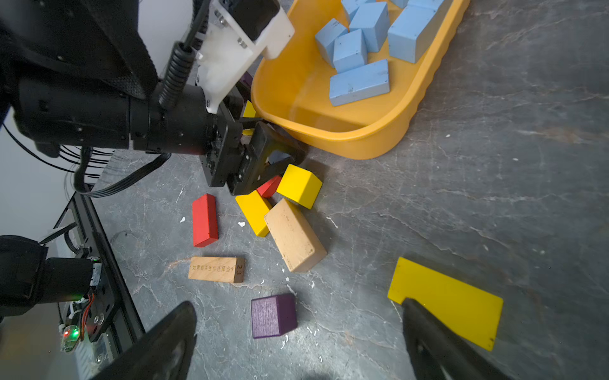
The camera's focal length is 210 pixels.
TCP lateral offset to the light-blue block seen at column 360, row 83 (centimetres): right: 6
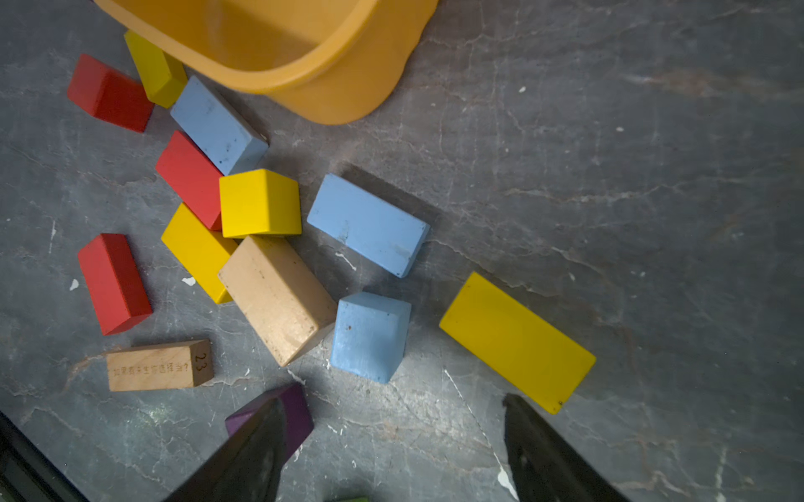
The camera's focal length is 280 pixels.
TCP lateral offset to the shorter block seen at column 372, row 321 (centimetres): left: 1
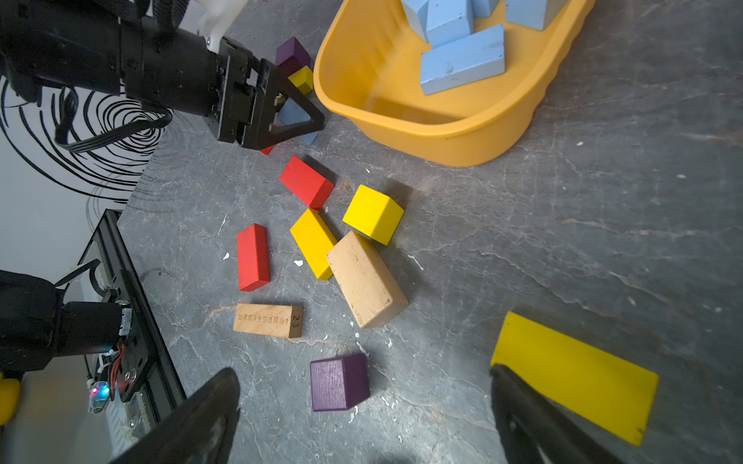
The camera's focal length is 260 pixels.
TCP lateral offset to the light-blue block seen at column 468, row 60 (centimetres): right: 8
